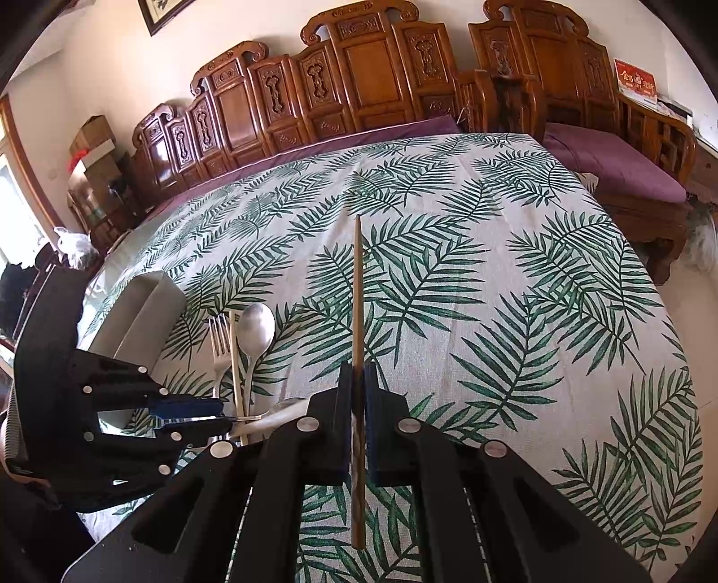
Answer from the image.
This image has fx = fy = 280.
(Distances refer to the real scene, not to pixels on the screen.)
1. What's the length of the vector from point (391, 443) to point (211, 232)? Use a full sentence.
The distance of point (391, 443) from point (211, 232) is about 0.496 m.
2. Straight-line distance, point (316, 111) to point (499, 122)? Use a full sentence.
The estimated distance from point (499, 122) to point (316, 111) is 0.861 m.
3. Can you tell how far point (211, 232) is from the camera? Use a full sentence.
Point (211, 232) appears at a camera distance of 0.448 m.
4. How far is point (499, 122) from where the picture was taken? Use a full sentence.
Point (499, 122) is at a depth of 0.487 m.
